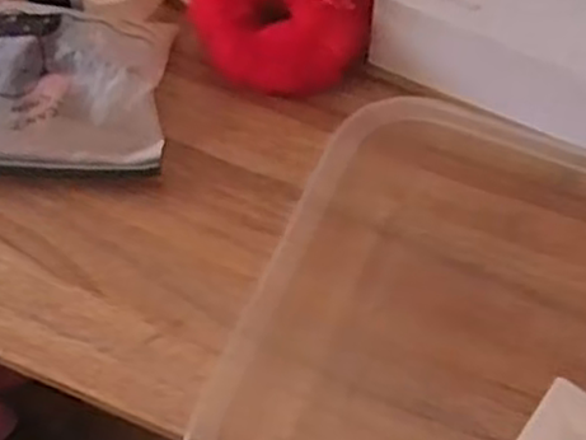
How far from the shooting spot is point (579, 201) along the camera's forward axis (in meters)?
0.41

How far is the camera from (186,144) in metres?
0.43

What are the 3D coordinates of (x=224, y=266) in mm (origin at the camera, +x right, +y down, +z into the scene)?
(-30, 20, 403)

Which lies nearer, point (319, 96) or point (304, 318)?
point (304, 318)

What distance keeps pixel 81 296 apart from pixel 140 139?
7.9 centimetres

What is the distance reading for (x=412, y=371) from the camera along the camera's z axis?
0.38m

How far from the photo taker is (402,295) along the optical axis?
397mm

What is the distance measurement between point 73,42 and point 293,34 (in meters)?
0.10

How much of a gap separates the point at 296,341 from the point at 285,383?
19 mm

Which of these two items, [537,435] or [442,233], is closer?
[537,435]

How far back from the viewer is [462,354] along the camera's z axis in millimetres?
383

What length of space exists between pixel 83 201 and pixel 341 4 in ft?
0.48

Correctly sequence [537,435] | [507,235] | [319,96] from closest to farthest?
[537,435] < [507,235] < [319,96]

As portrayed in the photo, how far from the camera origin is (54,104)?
0.43m

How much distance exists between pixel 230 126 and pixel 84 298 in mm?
108

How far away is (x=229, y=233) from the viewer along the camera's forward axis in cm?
41.1

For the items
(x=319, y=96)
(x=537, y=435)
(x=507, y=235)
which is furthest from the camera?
(x=319, y=96)

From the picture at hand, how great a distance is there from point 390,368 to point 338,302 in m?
0.04

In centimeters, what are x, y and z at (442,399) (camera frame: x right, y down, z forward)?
(6.0, 7.2, 37.4)

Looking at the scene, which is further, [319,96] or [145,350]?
[319,96]

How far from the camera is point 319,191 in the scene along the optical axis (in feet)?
1.21

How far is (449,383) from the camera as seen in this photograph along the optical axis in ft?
1.24

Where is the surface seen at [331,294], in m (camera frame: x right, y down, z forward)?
(0.016, 0.032, 0.399)
